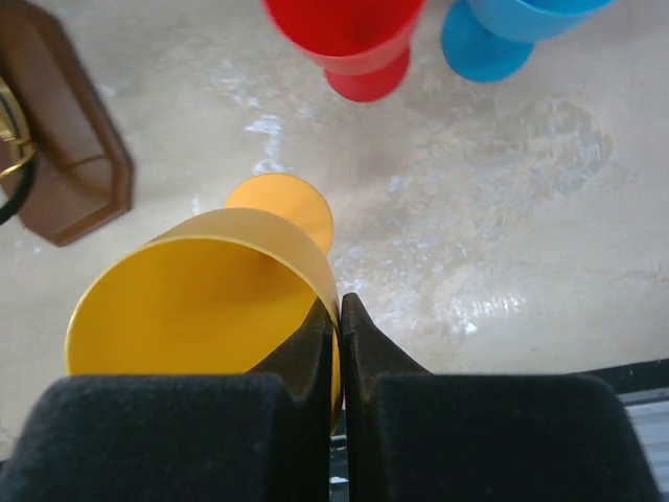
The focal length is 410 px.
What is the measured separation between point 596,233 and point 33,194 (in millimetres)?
522

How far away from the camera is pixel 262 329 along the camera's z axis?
0.178 metres

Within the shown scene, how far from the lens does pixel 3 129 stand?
371 millimetres

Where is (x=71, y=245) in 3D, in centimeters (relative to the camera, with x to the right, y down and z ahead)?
(-27.8, -1.2, 41.9)

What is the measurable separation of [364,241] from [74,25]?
1.089 ft

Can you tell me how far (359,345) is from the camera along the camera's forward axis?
0.309 feet

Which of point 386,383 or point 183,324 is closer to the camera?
point 386,383

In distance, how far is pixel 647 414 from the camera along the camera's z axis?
0.369 metres

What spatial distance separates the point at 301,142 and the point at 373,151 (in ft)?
0.213

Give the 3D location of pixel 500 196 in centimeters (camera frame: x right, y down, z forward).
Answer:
(13.6, -5.2, 35.2)

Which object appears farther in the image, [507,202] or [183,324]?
[507,202]

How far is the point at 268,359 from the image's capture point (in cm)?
8.8

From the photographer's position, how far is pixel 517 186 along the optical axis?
34.8 cm

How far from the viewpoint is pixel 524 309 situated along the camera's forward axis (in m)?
0.369

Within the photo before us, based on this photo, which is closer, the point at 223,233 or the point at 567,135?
the point at 223,233

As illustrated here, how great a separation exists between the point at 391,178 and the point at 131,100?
9.96 inches

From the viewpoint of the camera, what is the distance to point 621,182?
33.6cm
